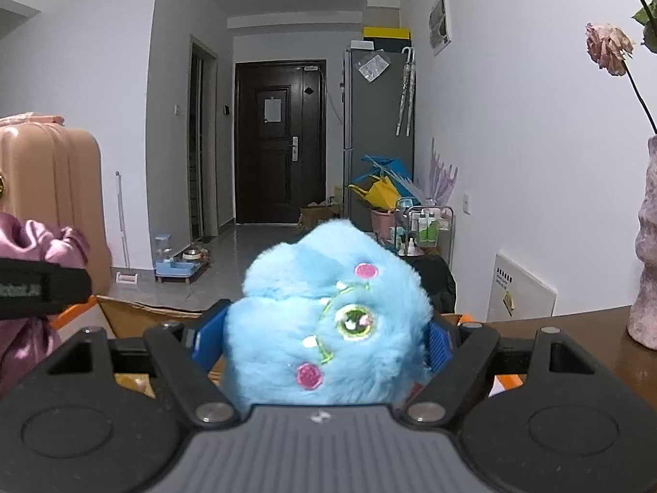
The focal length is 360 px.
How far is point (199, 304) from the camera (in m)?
2.25
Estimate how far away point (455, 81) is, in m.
1.68
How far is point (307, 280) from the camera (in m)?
0.12
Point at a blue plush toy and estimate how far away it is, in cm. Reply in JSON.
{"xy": [330, 320], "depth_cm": 10.8}
